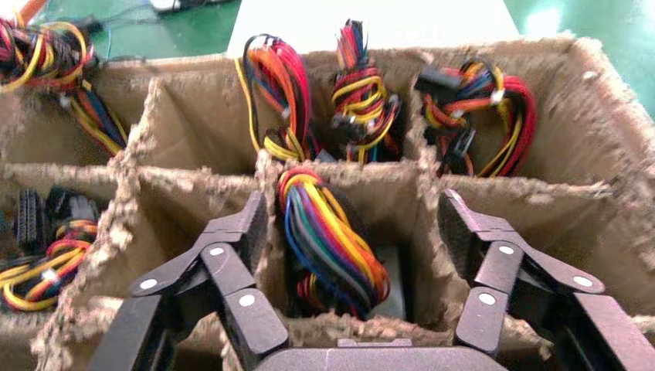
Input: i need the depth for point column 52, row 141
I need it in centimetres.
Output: Somewhere near 26.0 cm.
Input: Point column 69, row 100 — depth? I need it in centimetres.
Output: Maybe 24.2 cm.
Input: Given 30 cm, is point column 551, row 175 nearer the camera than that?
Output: Yes
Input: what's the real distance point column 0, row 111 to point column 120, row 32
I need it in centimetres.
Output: My estimate is 236.1 cm.
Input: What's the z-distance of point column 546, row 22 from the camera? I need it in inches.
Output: It's 69.0 in away.
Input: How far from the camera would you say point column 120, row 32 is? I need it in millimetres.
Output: It's 2106 mm away.
